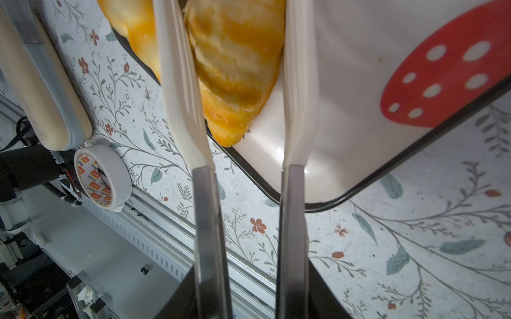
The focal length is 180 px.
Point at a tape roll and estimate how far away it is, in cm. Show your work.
Pixel: (114, 180)
Opposite edges: (91, 146), (118, 210)
Apparent size = sqrt((118 - 91)^2 + (210 - 146)^2) = 69 px
Physical size: about 9.4 cm
Distance from the camera = focal length * physical size / apparent size = 180 * 9.4 / 69 = 24.5 cm
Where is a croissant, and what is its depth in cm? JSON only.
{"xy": [235, 29], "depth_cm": 9.0}
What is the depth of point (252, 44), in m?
0.093
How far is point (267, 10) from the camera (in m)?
0.089
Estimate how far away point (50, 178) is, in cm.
31.0
